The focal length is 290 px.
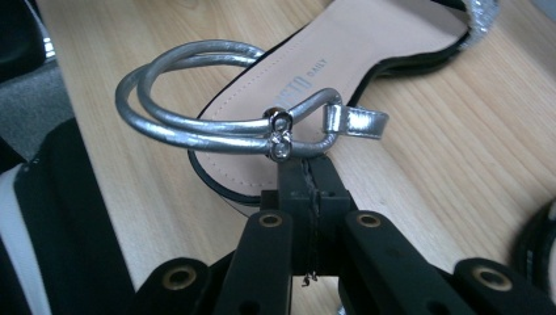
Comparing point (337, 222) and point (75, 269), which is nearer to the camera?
point (337, 222)

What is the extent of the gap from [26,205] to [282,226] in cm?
23.2

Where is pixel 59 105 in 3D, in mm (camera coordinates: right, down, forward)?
(-706, -166, 917)

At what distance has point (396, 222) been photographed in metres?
0.154

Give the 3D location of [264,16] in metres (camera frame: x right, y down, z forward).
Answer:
(-0.009, -0.100, 0.203)

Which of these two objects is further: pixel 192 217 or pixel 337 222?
pixel 192 217

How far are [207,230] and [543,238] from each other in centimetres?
16.8

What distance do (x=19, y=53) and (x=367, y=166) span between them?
27.1 centimetres

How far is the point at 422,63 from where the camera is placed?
174 mm

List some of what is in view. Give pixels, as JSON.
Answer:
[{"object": "silver strap", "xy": [217, 124]}]

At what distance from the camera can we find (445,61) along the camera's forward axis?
7.12 inches

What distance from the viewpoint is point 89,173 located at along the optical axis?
21.4 centimetres

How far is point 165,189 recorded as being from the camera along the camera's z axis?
159mm

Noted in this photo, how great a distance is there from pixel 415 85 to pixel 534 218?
0.322 feet

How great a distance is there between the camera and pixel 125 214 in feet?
0.505

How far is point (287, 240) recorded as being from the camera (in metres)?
0.062

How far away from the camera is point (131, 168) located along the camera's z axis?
6.41 inches
